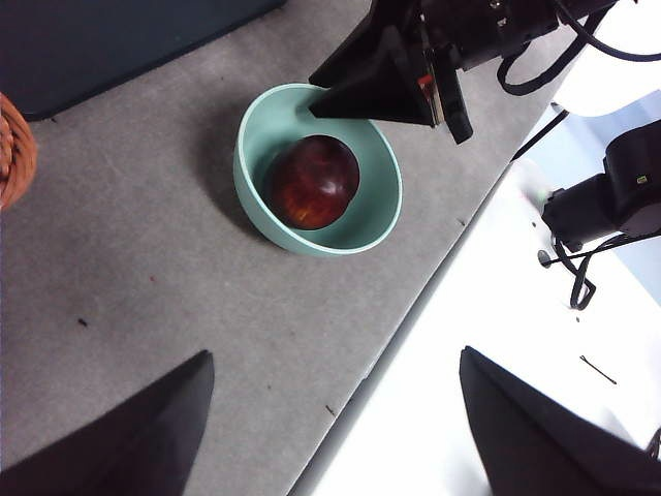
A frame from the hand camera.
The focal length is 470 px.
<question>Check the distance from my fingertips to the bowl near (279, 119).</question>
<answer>0.237 meters</answer>
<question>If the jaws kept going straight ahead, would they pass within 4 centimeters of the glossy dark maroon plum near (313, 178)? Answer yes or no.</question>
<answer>Yes</answer>
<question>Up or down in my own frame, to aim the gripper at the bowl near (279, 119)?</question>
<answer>Up</answer>
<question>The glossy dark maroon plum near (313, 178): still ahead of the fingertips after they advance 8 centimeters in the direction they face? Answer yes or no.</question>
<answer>Yes</answer>
